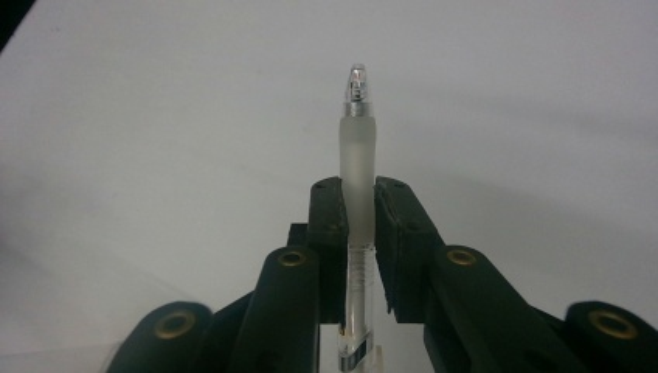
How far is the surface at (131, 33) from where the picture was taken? About 30.9 cm
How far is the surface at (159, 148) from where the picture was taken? About 25.0 cm
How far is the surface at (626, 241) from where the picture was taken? About 14.0 cm
